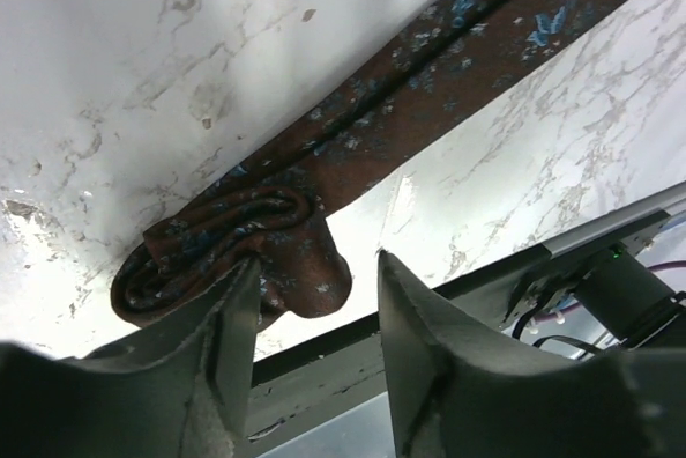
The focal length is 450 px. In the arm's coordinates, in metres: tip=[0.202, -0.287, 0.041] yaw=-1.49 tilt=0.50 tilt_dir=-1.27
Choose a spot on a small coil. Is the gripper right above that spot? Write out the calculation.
Small coil: pixel (218, 251)
Spot straight below the gripper: (318, 263)
Error right in the picture ≈ -0.029 m
Error up in the picture ≈ 0.004 m
Picture right, in the arm's axes = (cos(yaw), sin(yaw)) = (cos(-1.49), sin(-1.49)) = (0.081, -0.997)
Picture up, in the arm's axes = (-sin(yaw), cos(yaw)) = (0.997, 0.081)
Move = error right × picture right + error up × picture up = -0.029 × (0.081, -0.997) + 0.004 × (0.997, 0.081) = (0.002, 0.029) m
Target = tip + move = (0.202, -0.287) + (0.002, 0.029) = (0.204, -0.258) m
Distance to move = √(0.002² + 0.029²) = 0.029 m
Lined up (within 0.02 m)? 0.029 ≥ 0.02, so no
